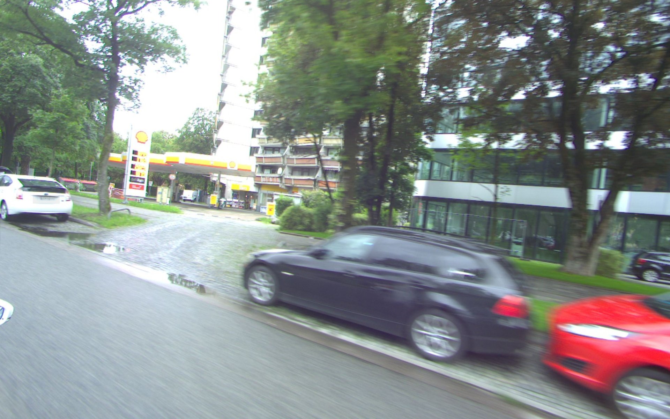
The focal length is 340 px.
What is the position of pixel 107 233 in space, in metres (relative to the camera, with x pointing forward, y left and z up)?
(11.21, 7.45, -0.45)

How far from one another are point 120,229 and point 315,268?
10403 mm

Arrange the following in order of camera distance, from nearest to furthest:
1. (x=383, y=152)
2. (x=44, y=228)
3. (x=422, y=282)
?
1. (x=422, y=282)
2. (x=44, y=228)
3. (x=383, y=152)

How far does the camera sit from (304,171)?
160ft

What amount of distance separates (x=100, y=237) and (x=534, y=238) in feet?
73.7

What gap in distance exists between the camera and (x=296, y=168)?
4990cm

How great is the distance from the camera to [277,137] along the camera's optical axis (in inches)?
587

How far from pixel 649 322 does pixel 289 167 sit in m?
47.7

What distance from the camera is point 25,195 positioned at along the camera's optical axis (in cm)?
1120

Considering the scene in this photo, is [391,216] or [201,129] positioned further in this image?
[201,129]

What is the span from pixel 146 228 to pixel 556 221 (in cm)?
2206

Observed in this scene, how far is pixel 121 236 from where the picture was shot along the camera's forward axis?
10728 millimetres

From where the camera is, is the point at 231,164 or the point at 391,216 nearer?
the point at 391,216

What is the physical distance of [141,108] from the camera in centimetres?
1619

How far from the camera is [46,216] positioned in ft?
44.5

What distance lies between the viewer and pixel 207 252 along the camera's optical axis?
9.48 metres

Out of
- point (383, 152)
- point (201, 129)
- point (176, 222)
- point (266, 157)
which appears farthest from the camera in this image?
point (201, 129)

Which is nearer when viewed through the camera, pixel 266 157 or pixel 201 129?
pixel 266 157

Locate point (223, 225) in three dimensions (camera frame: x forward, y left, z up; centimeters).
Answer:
(1713, 562, -29)

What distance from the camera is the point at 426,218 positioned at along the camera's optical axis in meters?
25.0

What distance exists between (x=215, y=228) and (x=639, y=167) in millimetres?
15957

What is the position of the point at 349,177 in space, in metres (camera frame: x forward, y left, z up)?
(8.12, -0.31, 0.94)

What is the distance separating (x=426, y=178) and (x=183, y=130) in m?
54.6
